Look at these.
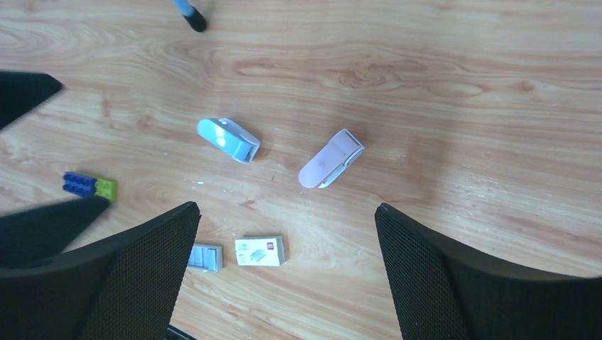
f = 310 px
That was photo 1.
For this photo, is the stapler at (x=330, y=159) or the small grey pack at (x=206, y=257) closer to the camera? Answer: the stapler
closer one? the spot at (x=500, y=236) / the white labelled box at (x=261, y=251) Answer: the spot at (x=500, y=236)
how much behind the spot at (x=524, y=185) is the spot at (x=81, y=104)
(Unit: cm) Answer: 22.7 cm
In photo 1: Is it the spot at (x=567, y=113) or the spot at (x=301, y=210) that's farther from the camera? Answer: the spot at (x=301, y=210)
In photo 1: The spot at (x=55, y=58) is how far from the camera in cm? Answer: 50.2 cm
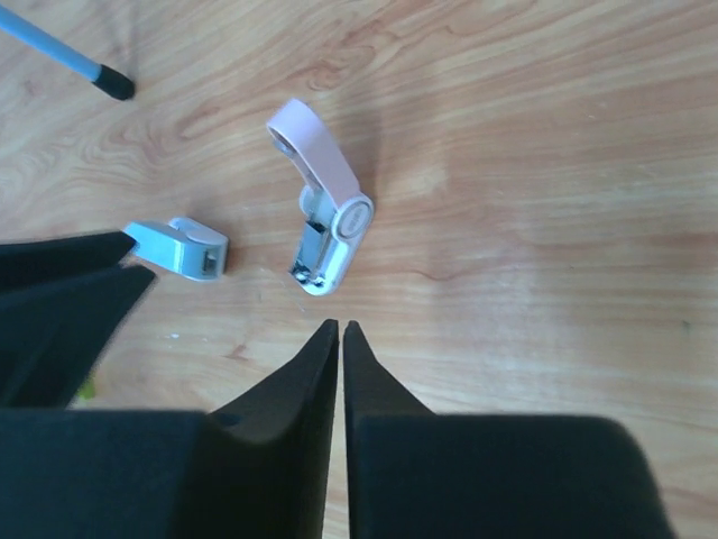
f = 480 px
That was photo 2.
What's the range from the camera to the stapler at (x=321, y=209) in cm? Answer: 24.1 cm
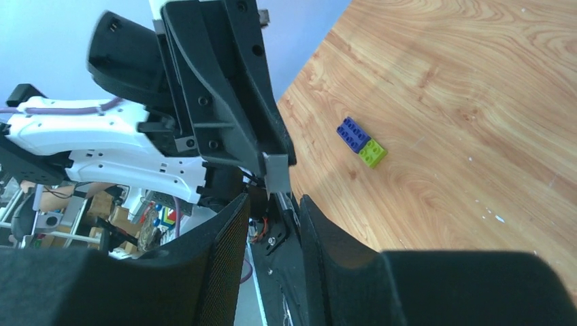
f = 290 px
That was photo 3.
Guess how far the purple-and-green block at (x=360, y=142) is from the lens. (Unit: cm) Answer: 42.9 cm
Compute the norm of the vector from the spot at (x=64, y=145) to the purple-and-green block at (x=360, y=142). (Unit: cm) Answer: 39.2 cm
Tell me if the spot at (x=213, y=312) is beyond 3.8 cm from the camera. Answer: yep
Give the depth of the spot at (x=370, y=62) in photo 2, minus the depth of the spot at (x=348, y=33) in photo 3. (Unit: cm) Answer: -34.9 cm
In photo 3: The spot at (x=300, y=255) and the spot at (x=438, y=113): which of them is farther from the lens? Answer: the spot at (x=300, y=255)
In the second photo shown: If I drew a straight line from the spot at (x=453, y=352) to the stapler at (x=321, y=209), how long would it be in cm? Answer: 9.4 cm
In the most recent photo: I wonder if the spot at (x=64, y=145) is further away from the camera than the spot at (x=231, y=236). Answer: yep
